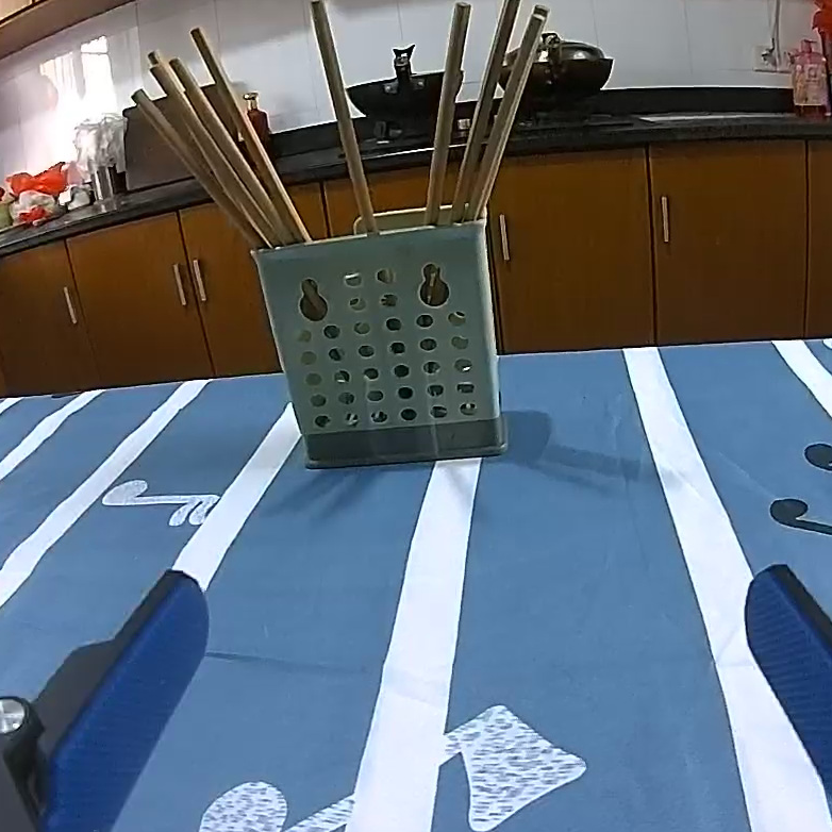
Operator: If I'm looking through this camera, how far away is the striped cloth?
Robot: Roughly 0.187m.
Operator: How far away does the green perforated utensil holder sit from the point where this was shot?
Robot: Roughly 0.365m.
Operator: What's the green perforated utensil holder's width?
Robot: Best guess: 0.128m.
